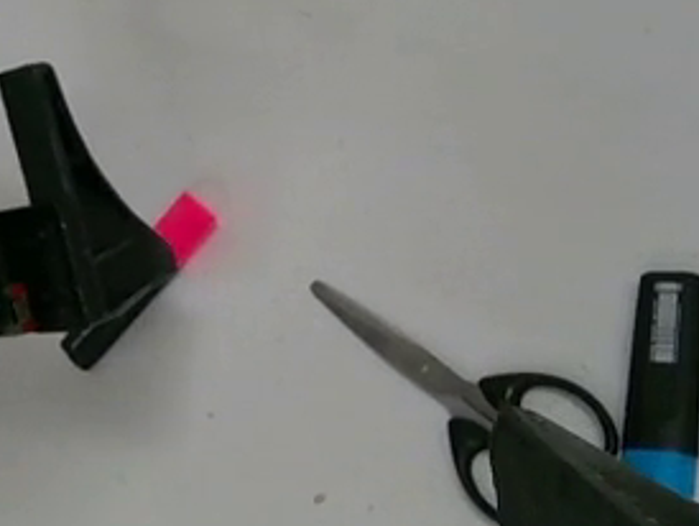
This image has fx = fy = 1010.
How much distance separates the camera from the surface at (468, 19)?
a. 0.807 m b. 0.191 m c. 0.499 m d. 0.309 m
c.
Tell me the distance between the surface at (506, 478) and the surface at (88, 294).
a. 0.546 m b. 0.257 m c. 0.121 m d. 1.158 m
b.
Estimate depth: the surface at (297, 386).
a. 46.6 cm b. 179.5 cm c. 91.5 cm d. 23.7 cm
a.
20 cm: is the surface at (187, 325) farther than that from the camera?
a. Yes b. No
a.
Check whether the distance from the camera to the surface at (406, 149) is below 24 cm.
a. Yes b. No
b.
